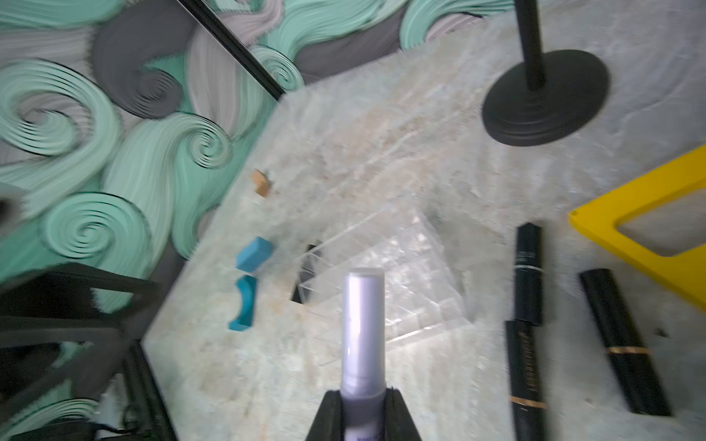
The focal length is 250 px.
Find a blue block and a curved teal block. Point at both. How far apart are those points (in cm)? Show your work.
Blue block: at (256, 253), depth ≈ 38.5 cm
Curved teal block: at (246, 283), depth ≈ 38.1 cm
Gap in the image plane ≈ 4.5 cm
Depth gap = 38.5 - 38.1 = 0.4 cm
Straight-line distance = √(gap in the image plane² + depth gap²) = √(4.5² + 0.4²) = 4.5 cm
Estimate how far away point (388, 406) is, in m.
0.08
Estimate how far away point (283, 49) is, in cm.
63.0
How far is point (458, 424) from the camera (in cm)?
19.2
